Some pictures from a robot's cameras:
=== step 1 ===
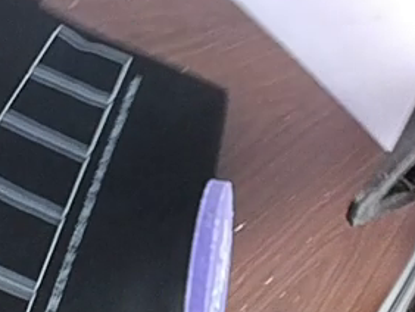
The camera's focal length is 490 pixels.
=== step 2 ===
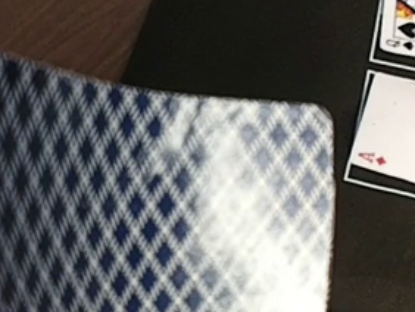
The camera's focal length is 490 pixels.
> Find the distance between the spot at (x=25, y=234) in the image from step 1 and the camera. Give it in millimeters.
390 millimeters
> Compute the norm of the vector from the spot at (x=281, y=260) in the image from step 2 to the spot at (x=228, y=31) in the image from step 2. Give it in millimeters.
263 millimeters
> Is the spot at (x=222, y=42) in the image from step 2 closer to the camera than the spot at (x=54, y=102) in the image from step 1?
yes
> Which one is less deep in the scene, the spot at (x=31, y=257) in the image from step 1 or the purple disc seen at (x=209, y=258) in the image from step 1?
the purple disc seen at (x=209, y=258) in the image from step 1
